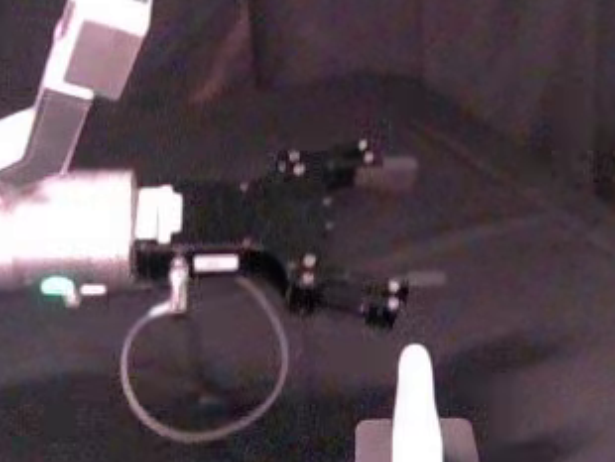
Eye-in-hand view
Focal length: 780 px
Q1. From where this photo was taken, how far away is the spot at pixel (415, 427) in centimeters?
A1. Maybe 14.3 centimetres.

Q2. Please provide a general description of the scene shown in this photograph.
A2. A pale robot arm enters from the left and ends in a black two-fingered gripper, with a looped cable hanging beneath it. The background is dark, wrinkled material that resembles fabric. A white, rounded, elongated shape with a greyish piece behind it rises from the bottom edge, and another pale, angular structure appears at the upper left.

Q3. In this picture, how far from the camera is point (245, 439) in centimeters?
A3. The camera is 43.9 centimetres from point (245, 439).

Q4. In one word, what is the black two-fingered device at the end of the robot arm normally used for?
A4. Grasping

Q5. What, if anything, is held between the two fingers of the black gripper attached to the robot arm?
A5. The black gripper is holding nothing between its fingers.

